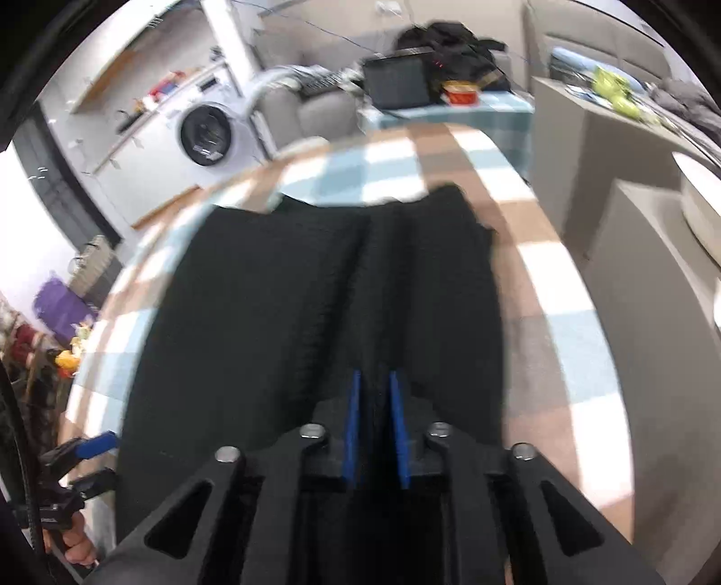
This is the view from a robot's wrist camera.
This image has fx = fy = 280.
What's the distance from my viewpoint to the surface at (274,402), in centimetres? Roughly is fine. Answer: 13 cm.
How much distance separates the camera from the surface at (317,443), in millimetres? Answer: 69 mm.
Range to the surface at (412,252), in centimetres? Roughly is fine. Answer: 17 cm.
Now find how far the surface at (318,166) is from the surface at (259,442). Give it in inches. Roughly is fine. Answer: 15 in.
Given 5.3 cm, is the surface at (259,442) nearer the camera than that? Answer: No.
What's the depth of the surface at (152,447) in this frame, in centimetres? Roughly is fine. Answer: 13 cm.
